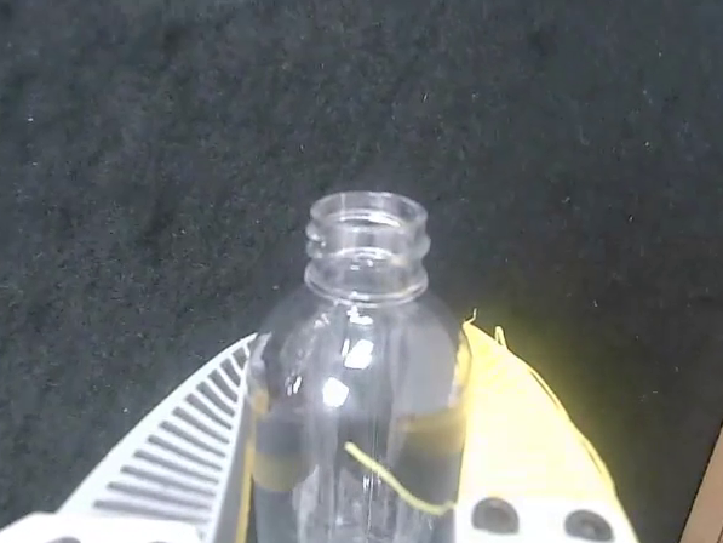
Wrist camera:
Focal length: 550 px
Relative to the camera, is the surface at column 23, row 40 nearer than the surface at column 136, row 484?
No.
Estimate depth: the surface at column 193, row 205.
Around 177 mm.
Guess how far the surface at column 447, row 5 is from the lens.
Around 203 mm.
Determine the distance from the surface at column 447, row 5 to the surface at column 212, row 224.
Around 117 mm.
